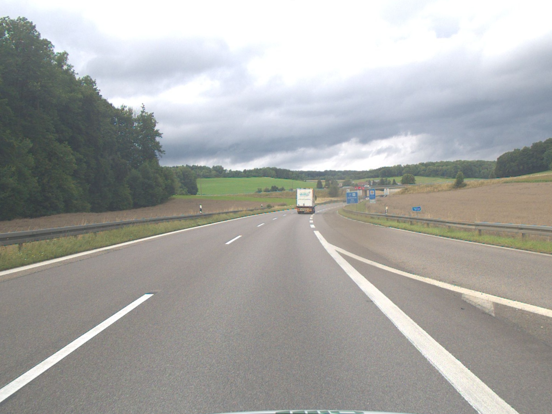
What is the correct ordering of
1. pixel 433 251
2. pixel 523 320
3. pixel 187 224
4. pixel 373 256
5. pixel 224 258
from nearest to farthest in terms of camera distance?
pixel 523 320 < pixel 224 258 < pixel 373 256 < pixel 433 251 < pixel 187 224

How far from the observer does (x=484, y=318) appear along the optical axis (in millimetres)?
7634

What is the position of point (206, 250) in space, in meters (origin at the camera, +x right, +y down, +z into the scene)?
(-2.28, 1.36, 18.36)

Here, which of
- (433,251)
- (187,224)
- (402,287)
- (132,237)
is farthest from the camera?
(187,224)

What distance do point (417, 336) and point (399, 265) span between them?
26.3ft

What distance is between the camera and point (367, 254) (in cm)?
1756

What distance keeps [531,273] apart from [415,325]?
22.2 ft

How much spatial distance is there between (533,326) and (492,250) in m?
12.3

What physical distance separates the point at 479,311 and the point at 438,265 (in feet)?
20.3

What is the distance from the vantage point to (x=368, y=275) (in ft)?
40.8

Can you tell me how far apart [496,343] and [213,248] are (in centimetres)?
1393

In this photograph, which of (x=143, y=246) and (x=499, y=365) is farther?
(x=143, y=246)

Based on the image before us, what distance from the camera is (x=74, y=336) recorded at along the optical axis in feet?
21.3

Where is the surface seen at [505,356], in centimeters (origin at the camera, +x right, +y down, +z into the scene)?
(238, 147, 571)

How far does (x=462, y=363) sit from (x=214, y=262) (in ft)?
32.3

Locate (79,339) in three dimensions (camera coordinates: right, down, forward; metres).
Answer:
(-2.24, 1.44, 6.43)

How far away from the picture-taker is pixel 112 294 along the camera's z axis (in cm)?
949

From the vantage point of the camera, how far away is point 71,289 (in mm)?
10029

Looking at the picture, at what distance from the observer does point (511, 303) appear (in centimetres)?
868

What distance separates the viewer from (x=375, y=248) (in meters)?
19.9

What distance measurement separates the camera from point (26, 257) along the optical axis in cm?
1434

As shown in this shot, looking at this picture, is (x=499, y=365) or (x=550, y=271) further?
(x=550, y=271)

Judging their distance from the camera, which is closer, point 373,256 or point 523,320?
point 523,320
